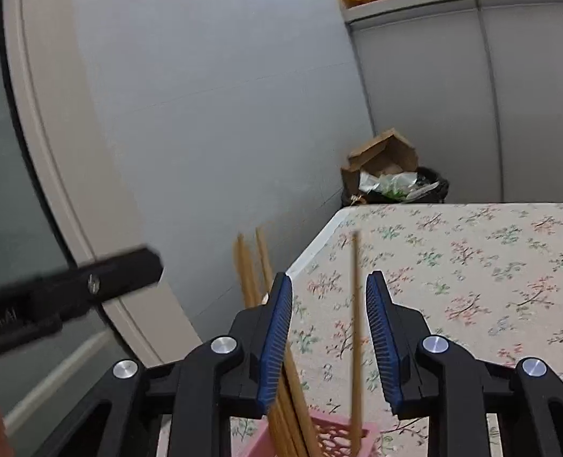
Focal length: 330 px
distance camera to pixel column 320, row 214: 804 millimetres
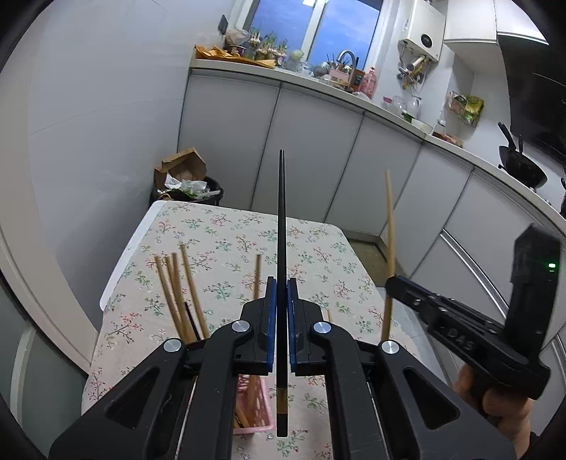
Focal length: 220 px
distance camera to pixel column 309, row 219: 1163 millimetres
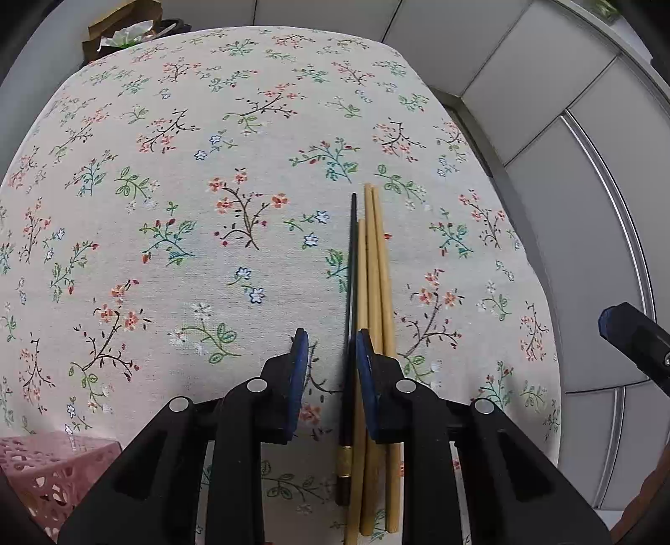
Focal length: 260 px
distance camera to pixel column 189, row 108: 163 millimetres
